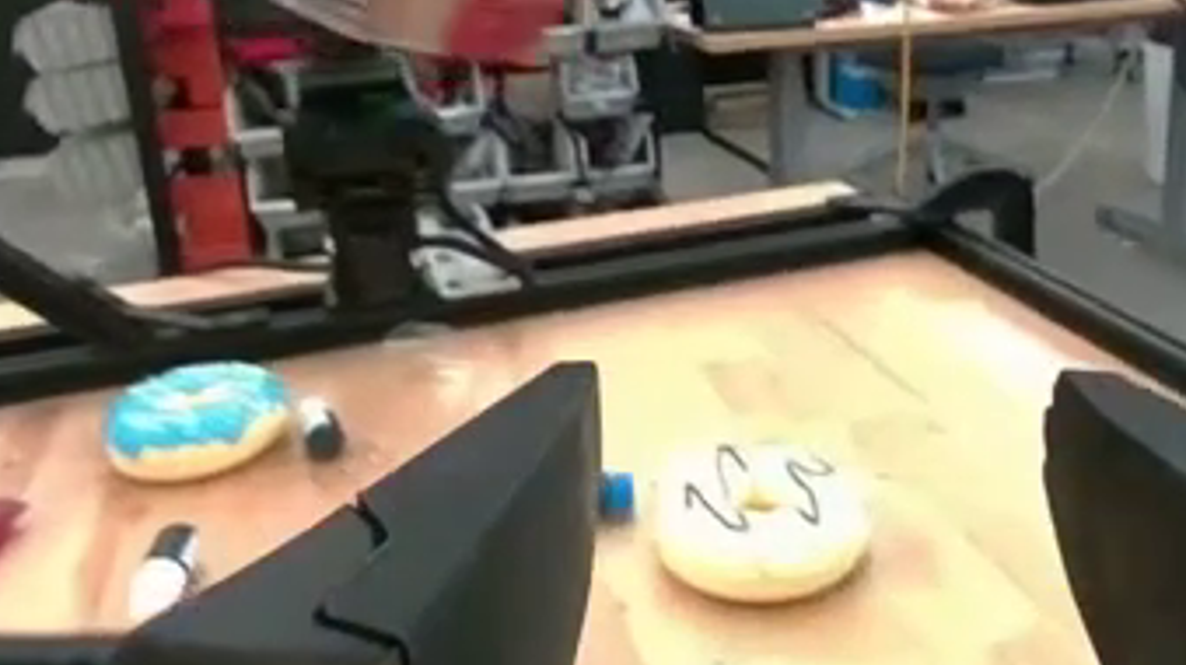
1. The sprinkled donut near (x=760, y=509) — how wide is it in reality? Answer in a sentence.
The sprinkled donut near (x=760, y=509) is roughly 7.9 cm across.
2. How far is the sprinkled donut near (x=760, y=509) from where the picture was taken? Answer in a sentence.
The range from the camera to the sprinkled donut near (x=760, y=509) is 43.4 cm.
